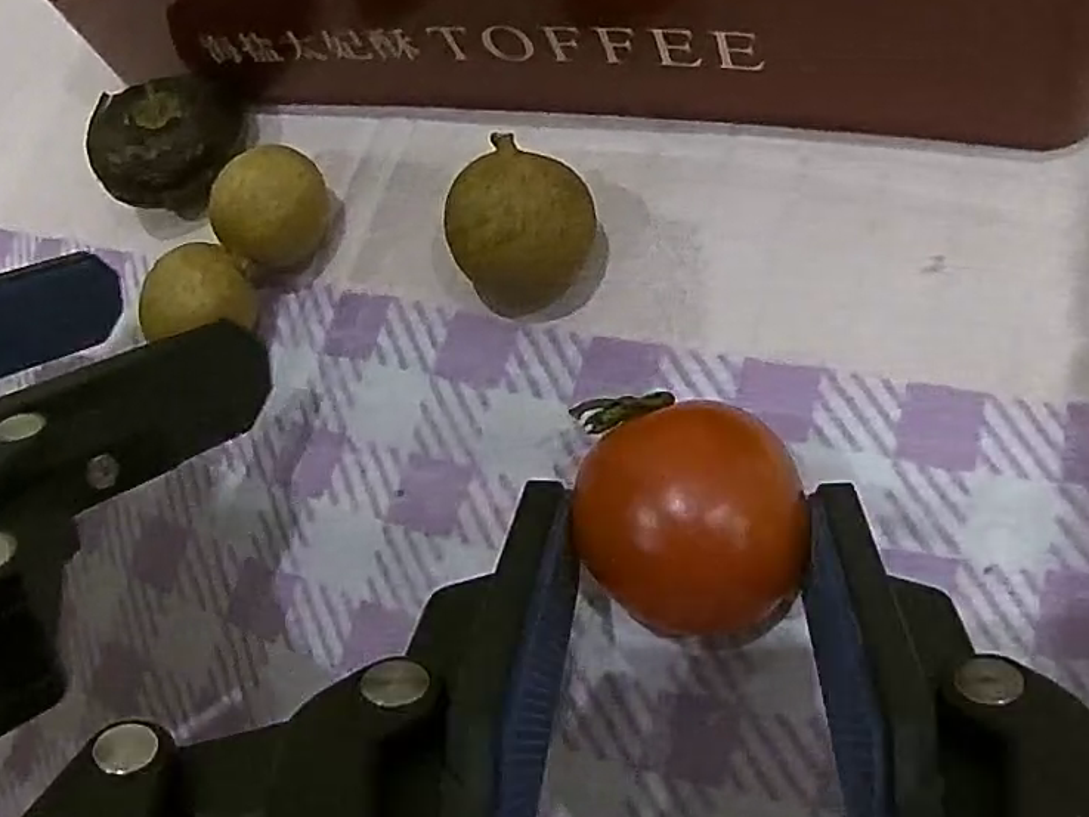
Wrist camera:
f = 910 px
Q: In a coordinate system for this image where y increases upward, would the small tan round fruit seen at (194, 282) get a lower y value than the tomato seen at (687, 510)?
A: no
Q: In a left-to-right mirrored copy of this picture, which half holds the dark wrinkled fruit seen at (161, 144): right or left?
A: right
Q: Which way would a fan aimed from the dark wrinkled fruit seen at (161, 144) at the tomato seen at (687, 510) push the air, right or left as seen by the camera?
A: right
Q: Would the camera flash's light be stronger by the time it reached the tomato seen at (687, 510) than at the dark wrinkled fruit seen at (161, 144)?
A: yes
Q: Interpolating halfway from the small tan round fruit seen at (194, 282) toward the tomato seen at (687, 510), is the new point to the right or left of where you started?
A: right
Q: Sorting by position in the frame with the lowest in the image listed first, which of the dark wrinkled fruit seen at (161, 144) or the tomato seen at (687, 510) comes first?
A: the tomato
